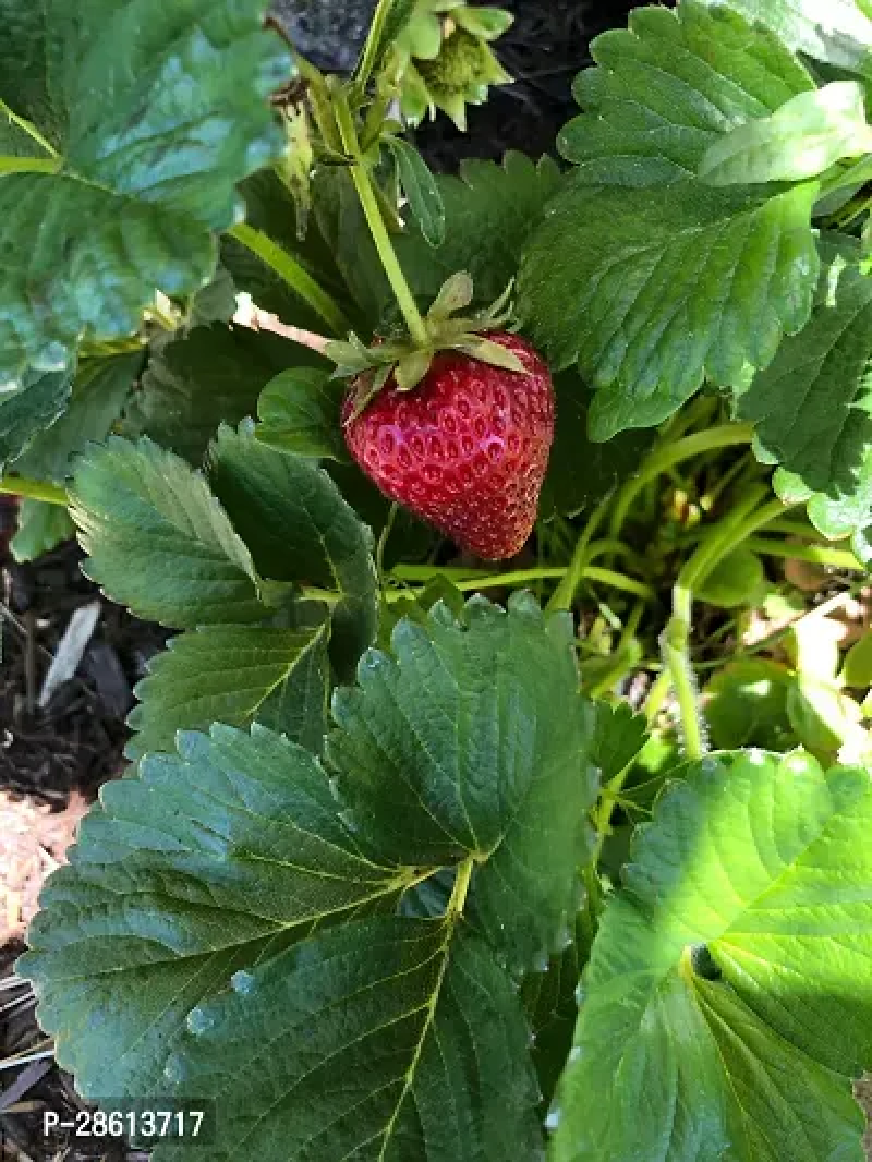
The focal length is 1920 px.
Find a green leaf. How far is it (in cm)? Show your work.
Location: (304, 938)
Edge pixels: (81, 1091), (587, 733)
Size in the image = sqrt((587 - 81)^2 + (1091 - 733)^2) = 620 px
Physical size ≈ 9.4 cm
Distance from the camera = focal length * physical size / size in the image = 1920 * 9.4 / 620 = 29.1 cm
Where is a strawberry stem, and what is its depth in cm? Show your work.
Location: (378, 225)
Edge pixels: (336, 94), (421, 347)
Size in the image = sqrt((421 - 336)^2 + (347 - 94)^2) = 267 px
Physical size ≈ 3.9 cm
Distance from the camera = focal length * physical size / size in the image = 1920 * 3.9 / 267 = 28.0 cm
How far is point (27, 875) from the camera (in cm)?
42.6
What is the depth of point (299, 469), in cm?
31.9
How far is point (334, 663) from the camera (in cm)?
33.9
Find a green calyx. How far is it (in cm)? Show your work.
Location: (421, 356)
Edge pixels: (338, 378), (511, 312)
Size in the image = sqrt((511 - 338)^2 + (378 - 312)^2) = 185 px
Physical size ≈ 2.9 cm
Distance from the camera = focal length * physical size / size in the image = 1920 * 2.9 / 185 = 30.1 cm
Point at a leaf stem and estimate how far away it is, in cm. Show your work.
Location: (685, 604)
Edge pixels: (687, 755), (748, 489)
Size in the image = sqrt((748 - 687)^2 + (755 - 489)^2) = 273 px
Physical size ≈ 5.2 cm
Distance from the camera = focal length * physical size / size in the image = 1920 * 5.2 / 273 = 36.6 cm
